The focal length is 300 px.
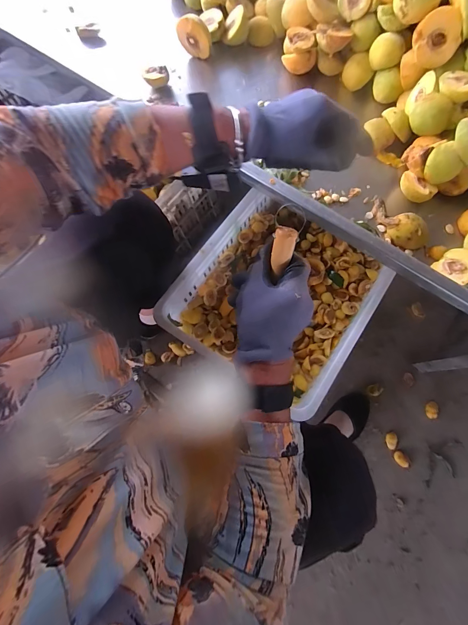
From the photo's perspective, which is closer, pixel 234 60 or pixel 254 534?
pixel 254 534

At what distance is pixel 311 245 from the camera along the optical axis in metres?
0.72

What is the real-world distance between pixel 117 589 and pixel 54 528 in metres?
0.05

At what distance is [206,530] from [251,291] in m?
0.22

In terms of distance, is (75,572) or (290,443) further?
(290,443)

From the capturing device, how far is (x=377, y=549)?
0.75 meters

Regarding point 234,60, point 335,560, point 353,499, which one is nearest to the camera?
point 353,499

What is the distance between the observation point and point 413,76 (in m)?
0.47

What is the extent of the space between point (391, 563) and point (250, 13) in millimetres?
1310

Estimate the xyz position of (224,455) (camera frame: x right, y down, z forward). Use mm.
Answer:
(-4, 136, 307)

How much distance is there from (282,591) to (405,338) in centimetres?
74.5

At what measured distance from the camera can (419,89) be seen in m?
0.46

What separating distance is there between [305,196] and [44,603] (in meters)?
0.47

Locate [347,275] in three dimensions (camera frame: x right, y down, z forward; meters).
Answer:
(0.284, -0.097, 0.689)

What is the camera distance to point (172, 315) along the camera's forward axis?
0.65 metres

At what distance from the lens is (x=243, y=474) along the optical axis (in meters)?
0.29

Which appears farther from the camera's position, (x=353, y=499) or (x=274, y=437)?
(x=353, y=499)

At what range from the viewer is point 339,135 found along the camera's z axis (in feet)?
0.99

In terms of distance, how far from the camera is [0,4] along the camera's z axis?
0.78 m

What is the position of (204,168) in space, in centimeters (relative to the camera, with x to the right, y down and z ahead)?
(-3.1, -17.4, 34.8)

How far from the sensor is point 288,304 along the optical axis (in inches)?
11.63

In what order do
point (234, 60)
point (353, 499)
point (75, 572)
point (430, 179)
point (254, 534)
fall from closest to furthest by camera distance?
point (75, 572) → point (254, 534) → point (353, 499) → point (430, 179) → point (234, 60)

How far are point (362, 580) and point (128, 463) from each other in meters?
0.81
